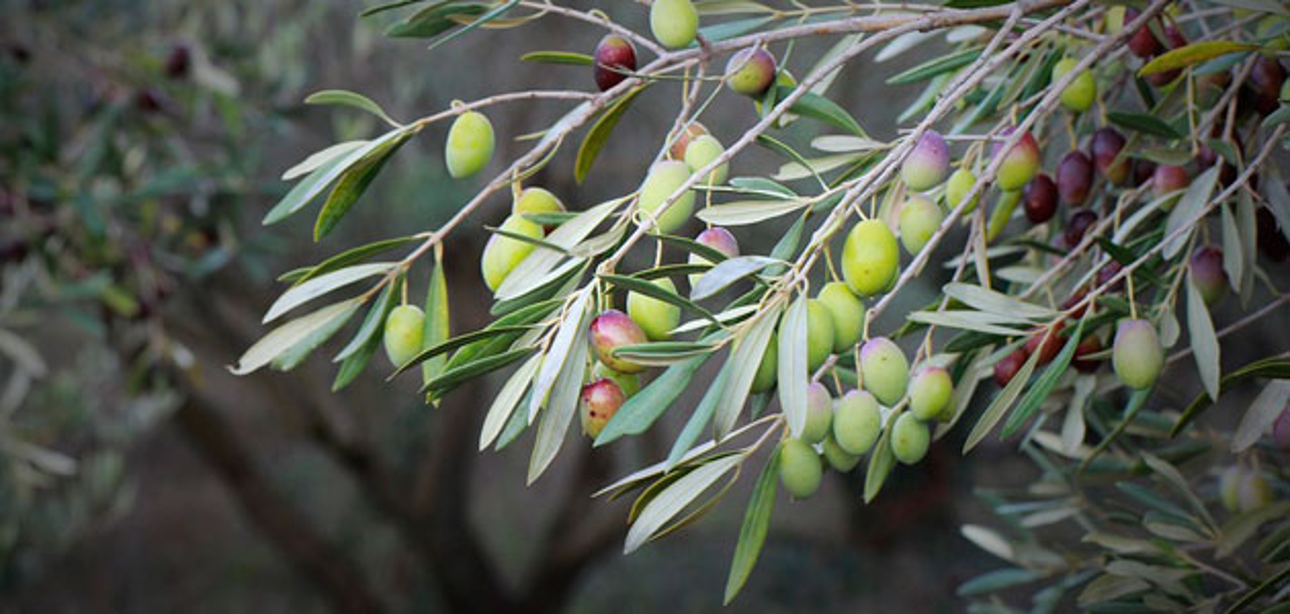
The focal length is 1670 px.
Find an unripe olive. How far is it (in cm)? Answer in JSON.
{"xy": [869, 258], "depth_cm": 46.7}
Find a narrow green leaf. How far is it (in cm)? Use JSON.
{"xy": [754, 527], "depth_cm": 50.8}
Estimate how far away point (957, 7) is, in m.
0.535
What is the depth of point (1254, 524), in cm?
63.8
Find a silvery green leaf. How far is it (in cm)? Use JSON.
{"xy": [560, 402], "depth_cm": 46.8}
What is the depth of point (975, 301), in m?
0.531
